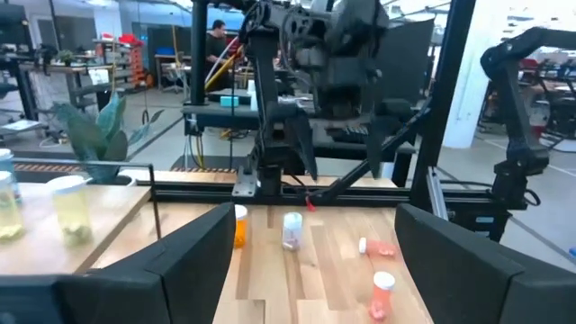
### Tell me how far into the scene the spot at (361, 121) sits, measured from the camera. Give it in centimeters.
38.3 cm

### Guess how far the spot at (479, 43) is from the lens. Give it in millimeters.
3253 mm

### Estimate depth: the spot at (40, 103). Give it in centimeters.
362.1 cm

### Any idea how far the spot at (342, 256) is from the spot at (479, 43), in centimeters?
374.4 cm

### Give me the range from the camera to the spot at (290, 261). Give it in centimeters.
48.8 cm

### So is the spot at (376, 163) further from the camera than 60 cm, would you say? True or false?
false

